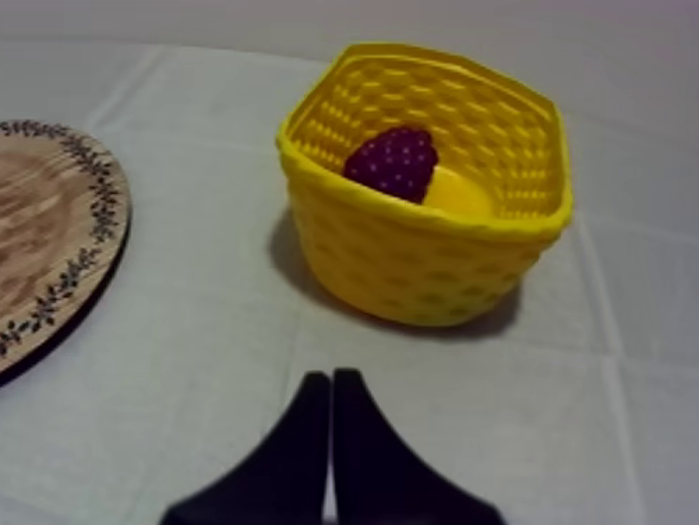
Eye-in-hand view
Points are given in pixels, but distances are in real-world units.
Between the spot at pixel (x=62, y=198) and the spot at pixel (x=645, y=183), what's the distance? 22.6 in.
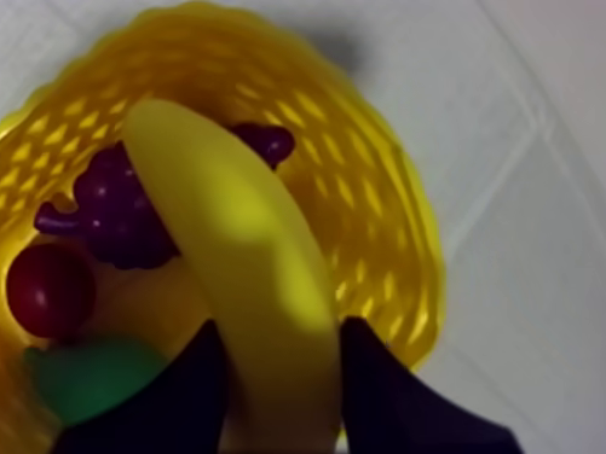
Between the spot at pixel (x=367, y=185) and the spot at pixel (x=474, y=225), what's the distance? 5.9 in.
